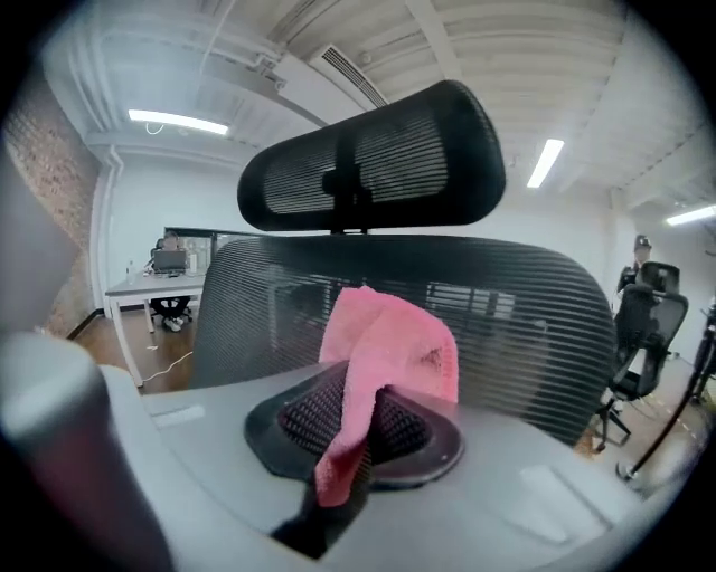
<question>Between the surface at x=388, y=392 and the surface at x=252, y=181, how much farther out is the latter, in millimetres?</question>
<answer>130mm</answer>
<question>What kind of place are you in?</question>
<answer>I am in an office-like room with desks, mesh chairs and ceiling lights.</answer>
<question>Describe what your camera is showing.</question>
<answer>A pink cloth is held in a dark gripper in front of a black mesh chair, with a desk and another chair further back in the room.</answer>
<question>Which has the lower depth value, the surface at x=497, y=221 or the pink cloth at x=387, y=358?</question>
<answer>the pink cloth at x=387, y=358</answer>
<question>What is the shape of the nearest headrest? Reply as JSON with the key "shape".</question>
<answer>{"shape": "rounded rectangle"}</answer>
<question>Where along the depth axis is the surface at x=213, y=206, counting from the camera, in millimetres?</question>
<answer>2225mm</answer>
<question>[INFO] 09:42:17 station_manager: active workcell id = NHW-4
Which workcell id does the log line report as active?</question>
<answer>The active workcell id is NHW-4.</answer>
